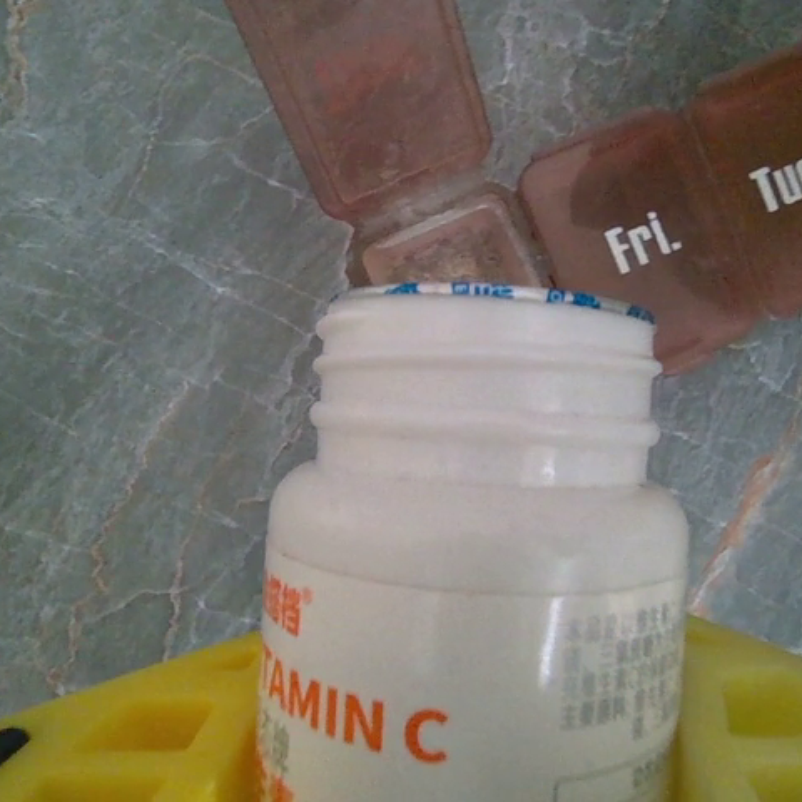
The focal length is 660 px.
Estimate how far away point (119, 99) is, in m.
0.116
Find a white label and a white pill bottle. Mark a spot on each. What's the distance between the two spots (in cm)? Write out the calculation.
White label: pixel (413, 694), depth ≈ 5.5 cm
White pill bottle: pixel (475, 588), depth ≈ 5.5 cm
Difference across the image ≈ 1.0 cm
Depth difference = 5.5 − 5.5 = 0.0 cm
Total distance = √(difference across the image² + depth difference²) = √(1.0² + 0.0²) = 1.0 cm
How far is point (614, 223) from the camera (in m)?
0.102
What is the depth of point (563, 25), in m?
0.121
